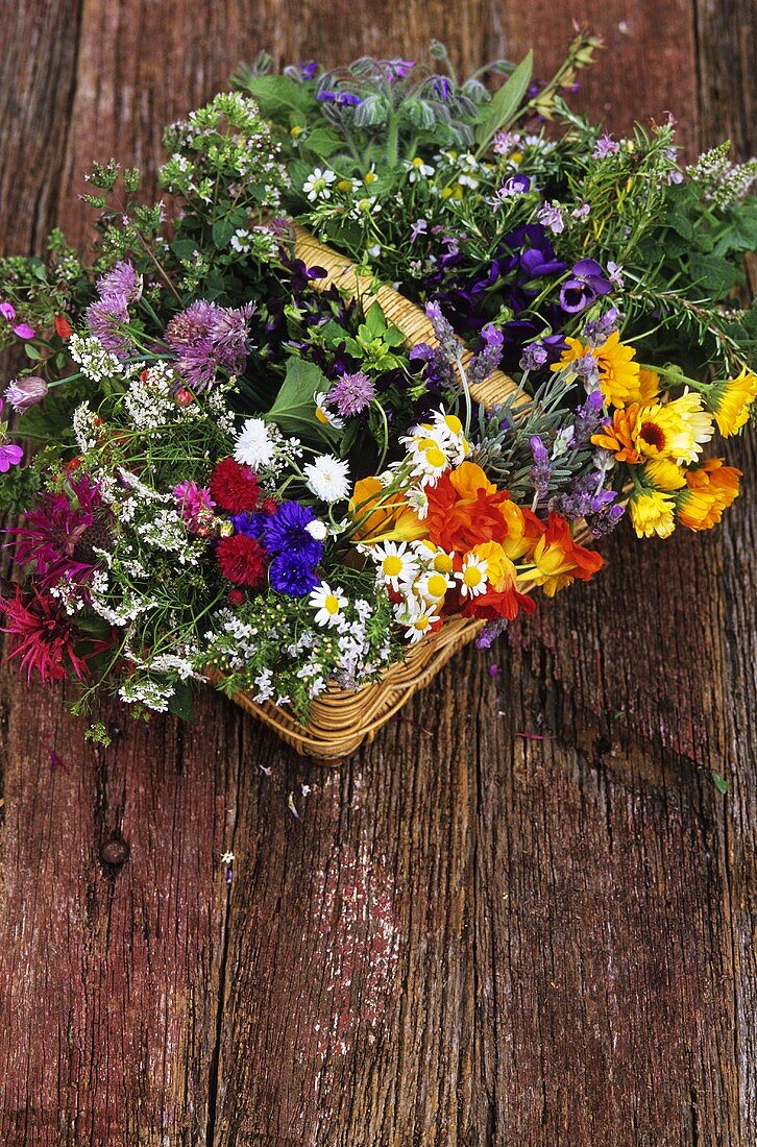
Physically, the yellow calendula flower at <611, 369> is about 2.3 in in length.
